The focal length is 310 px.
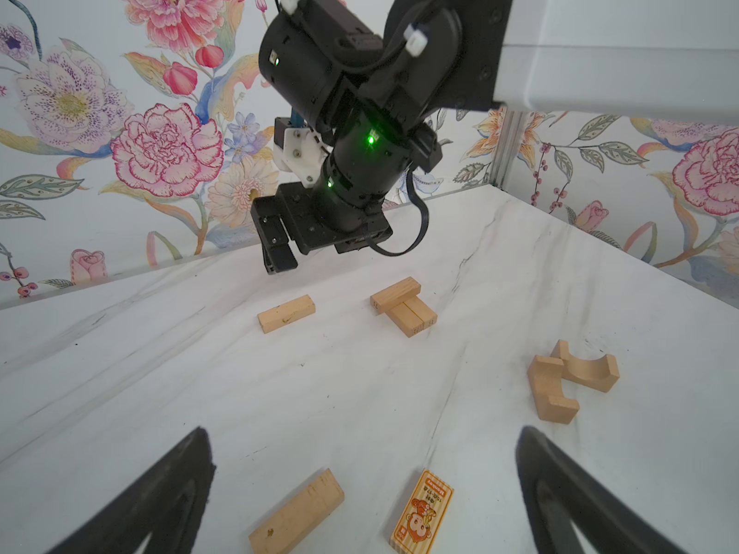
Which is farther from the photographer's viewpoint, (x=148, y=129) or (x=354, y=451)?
(x=148, y=129)

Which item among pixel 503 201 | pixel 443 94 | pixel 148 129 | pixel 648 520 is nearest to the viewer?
pixel 443 94

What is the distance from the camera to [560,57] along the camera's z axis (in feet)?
0.496

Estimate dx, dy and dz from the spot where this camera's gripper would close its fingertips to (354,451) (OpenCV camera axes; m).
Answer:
(-0.013, 0.111, 0.212)

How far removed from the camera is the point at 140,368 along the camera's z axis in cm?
36.9

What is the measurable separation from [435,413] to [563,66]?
0.302m

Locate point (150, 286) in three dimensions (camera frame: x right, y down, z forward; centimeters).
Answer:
(-34.0, 1.4, 47.9)

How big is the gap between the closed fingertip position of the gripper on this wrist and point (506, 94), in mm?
174

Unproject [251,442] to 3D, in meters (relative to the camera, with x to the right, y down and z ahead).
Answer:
(-0.117, 0.154, 0.311)

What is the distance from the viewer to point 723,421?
344 mm

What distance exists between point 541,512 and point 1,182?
64.8 centimetres

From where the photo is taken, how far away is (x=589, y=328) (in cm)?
44.0

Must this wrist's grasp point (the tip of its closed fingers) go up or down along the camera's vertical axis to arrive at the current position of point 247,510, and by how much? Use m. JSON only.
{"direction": "down", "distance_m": 0.139}

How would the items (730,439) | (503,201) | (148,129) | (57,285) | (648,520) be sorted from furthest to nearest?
1. (503,201)
2. (57,285)
3. (148,129)
4. (730,439)
5. (648,520)

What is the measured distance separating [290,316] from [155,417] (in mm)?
177

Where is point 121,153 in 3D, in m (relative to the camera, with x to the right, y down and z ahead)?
(-0.370, -0.172, 0.454)

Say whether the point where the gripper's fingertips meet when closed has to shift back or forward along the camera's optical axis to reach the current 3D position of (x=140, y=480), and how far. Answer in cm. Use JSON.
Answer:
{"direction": "back", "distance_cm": 2.2}

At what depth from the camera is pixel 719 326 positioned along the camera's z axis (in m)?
0.450

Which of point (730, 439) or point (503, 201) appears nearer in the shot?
point (730, 439)

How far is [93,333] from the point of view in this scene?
16.00 inches

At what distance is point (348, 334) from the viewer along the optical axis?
1.379 ft

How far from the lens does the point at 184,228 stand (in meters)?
0.547

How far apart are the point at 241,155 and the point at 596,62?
0.526 metres

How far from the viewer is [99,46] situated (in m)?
0.388

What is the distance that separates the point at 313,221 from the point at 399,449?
0.732 feet

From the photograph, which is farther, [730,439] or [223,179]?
[223,179]

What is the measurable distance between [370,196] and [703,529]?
1.258 feet
